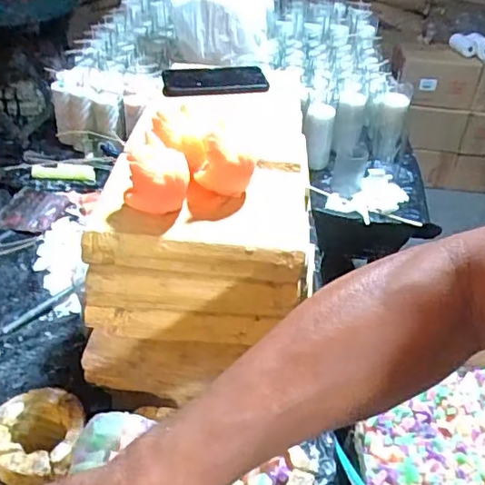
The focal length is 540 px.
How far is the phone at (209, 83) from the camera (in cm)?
82.3
